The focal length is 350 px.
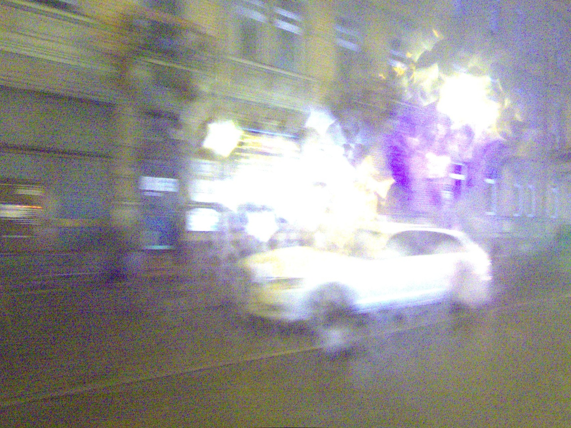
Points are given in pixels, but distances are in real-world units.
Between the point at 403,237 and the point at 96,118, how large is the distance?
6847 millimetres

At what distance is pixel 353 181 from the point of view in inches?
452

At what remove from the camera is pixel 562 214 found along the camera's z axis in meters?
18.3

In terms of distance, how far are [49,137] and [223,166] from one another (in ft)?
12.2

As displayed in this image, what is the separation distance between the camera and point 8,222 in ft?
23.2

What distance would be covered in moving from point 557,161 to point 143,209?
18529mm

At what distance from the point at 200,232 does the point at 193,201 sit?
0.75 m

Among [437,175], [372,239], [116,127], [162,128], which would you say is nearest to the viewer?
[372,239]

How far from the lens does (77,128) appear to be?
7.63 metres

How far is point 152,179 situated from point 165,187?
0.33 meters

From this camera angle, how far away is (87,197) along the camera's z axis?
773cm

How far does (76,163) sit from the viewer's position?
7.61 metres

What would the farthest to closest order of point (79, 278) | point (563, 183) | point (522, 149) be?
point (563, 183), point (522, 149), point (79, 278)

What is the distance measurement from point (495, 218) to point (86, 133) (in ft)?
50.6

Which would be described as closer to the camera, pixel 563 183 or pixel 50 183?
pixel 50 183

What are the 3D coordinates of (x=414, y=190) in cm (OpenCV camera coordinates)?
(465, -80, 1256)

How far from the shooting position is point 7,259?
7.02m

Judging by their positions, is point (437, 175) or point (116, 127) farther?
point (437, 175)

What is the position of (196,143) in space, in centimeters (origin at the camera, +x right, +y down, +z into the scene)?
(-218, -166, 868)

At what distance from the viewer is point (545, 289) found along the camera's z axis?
7951mm

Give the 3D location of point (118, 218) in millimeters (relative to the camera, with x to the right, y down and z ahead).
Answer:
(-3628, 101, 7708)

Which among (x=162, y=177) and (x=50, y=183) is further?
(x=162, y=177)

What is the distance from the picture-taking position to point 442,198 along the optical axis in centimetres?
1249
